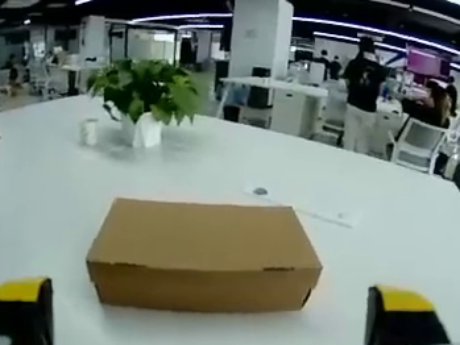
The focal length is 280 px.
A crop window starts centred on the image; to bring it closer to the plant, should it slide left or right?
Left.
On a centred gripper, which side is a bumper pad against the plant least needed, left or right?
Right.
